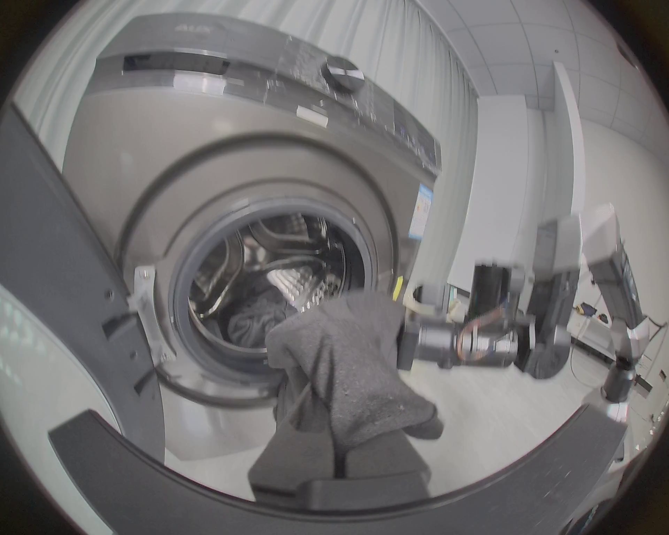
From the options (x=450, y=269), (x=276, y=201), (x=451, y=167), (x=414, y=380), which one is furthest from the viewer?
(x=450, y=269)

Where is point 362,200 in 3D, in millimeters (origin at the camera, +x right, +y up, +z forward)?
(44, 102, 271)

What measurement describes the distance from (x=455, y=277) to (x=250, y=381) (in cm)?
256.9

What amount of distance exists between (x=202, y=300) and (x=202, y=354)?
310 mm

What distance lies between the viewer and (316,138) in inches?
7.45

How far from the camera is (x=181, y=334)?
0.176 metres

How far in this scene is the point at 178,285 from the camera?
16.1cm

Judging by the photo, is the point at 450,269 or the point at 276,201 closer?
the point at 276,201

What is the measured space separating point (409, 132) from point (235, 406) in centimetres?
58.5

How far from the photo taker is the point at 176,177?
0.130m

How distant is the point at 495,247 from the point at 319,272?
231.8cm

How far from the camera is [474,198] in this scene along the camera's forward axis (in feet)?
6.170

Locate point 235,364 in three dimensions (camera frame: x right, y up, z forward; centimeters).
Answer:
(-17.5, -17.4, 27.3)

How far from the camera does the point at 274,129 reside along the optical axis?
0.527 ft

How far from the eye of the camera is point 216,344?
0.269 metres

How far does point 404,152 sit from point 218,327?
0.580 meters

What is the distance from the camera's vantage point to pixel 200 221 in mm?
161

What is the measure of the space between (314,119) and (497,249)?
8.346ft

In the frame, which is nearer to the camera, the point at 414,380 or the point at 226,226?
the point at 226,226

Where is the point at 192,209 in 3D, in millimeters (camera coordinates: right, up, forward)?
(-146, 58, 153)

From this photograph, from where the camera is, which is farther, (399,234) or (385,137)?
(399,234)

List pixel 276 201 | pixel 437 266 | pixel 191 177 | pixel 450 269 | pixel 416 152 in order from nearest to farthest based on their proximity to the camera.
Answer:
pixel 191 177 < pixel 276 201 < pixel 416 152 < pixel 437 266 < pixel 450 269

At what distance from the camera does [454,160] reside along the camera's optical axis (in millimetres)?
1435
